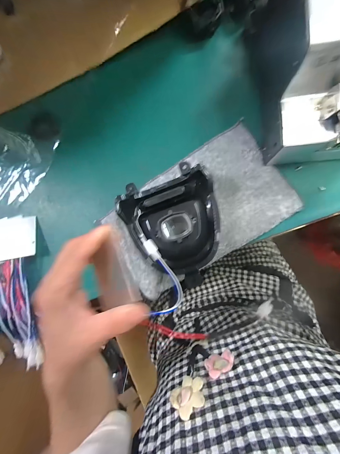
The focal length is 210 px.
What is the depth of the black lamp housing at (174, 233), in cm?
29.3
